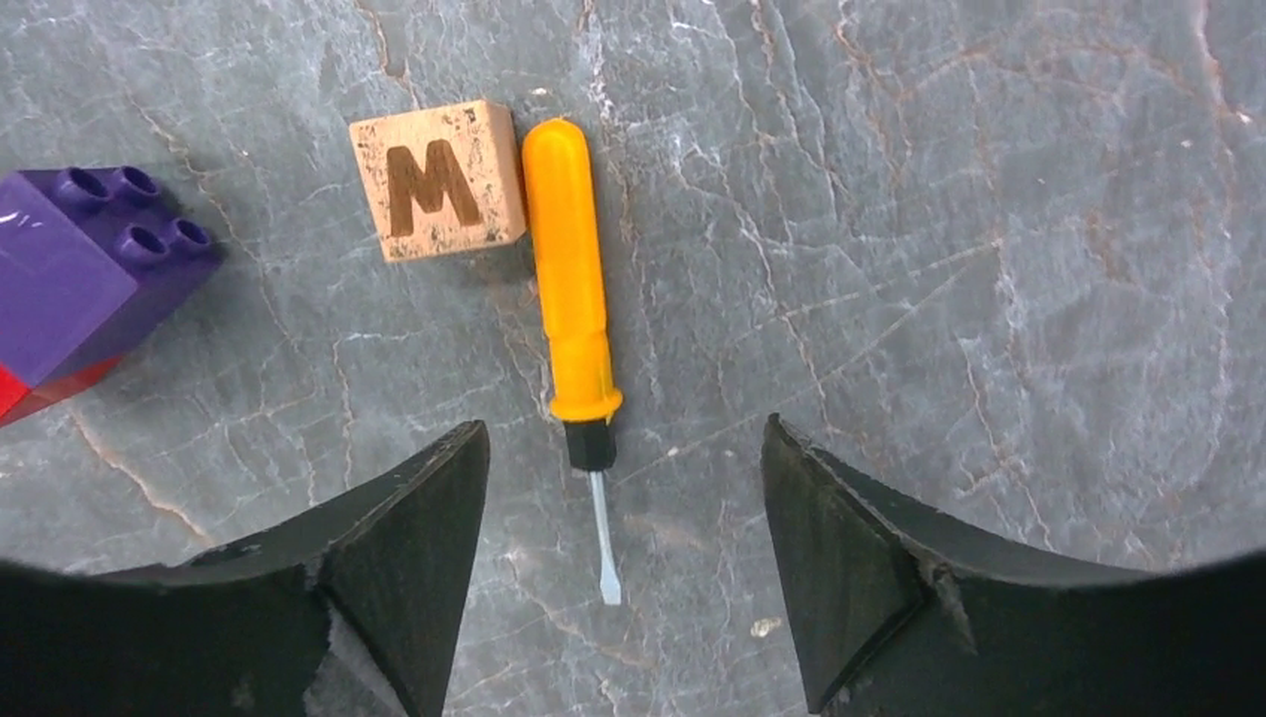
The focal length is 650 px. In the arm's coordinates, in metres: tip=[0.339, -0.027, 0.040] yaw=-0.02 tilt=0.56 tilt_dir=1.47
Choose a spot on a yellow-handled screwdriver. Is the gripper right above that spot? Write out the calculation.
Yellow-handled screwdriver: pixel (587, 395)
Spot straight below the gripper: (619, 396)
Error right in the image ≈ -0.008 m
Error up in the image ≈ 0.002 m
Image right, in the arm's axes = (cos(yaw), sin(yaw)) = (cos(-0.02), sin(-0.02)) = (1.000, -0.020)
Image up, in the arm's axes = (-sin(yaw), cos(yaw)) = (0.020, 1.000)
Move = error right * image right + error up * image up = -0.008 * (1.000, -0.020) + 0.002 * (0.020, 1.000) = (-0.008, 0.002) m
New position = tip + move = (0.339, -0.027) + (-0.008, 0.002) = (0.331, -0.025) m
Length of the move = sqrt((-0.008)^2 + 0.002^2) = 0.008 m
Lined up (within 0.02 m)? 0.008 < 0.02, so yes
